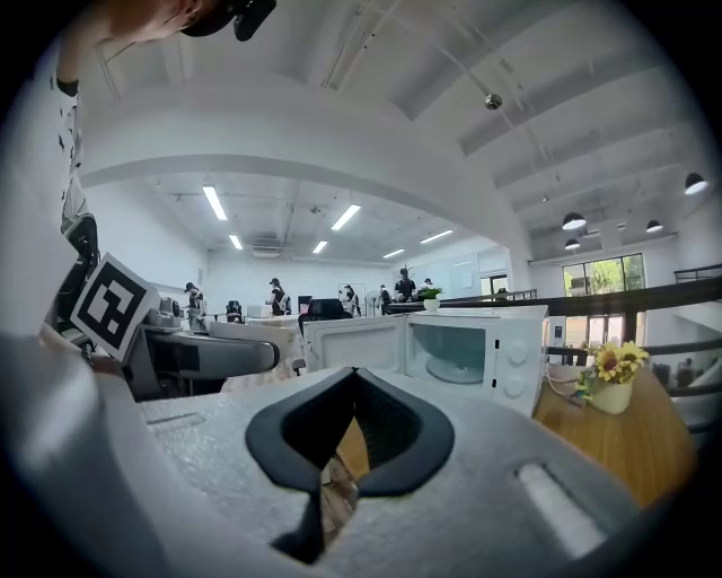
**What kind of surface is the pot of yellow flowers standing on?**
A wooden tabletop

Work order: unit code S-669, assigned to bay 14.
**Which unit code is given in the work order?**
The unit code in the work order is S-669.

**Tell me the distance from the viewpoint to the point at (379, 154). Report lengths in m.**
1.532 m.

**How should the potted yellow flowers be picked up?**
Gently, by the pot rather than the blooms

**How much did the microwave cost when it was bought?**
The photo doesn't show what the microwave cost, so I can't tell.

